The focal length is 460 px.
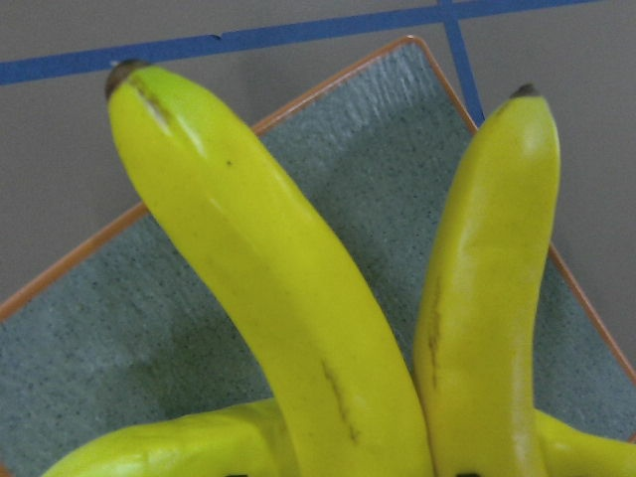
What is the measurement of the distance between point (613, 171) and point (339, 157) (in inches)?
8.27

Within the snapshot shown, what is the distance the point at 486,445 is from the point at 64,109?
8.37 inches

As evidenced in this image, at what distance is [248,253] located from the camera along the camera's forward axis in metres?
0.12

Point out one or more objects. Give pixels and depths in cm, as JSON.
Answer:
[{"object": "plate", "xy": [377, 160], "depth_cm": 19.4}]

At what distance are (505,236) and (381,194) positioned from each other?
0.07 metres

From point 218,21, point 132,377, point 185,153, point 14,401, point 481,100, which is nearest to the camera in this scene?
point 185,153

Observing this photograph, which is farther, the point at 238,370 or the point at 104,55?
the point at 104,55

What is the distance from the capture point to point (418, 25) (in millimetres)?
261

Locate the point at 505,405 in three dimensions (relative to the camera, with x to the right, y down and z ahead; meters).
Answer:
(0.053, 0.047, 0.132)

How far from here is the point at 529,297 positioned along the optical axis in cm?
13.5

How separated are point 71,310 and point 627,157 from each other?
0.33 m

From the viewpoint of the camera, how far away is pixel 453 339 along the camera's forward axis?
5.29 inches

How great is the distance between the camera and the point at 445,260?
140 millimetres

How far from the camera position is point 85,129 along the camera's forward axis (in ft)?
0.68

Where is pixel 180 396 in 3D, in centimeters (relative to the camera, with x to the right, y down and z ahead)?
(-5.0, 5.7, 16.9)

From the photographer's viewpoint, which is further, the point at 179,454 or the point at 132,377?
the point at 132,377

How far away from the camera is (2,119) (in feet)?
0.65

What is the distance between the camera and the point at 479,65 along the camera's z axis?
271 millimetres
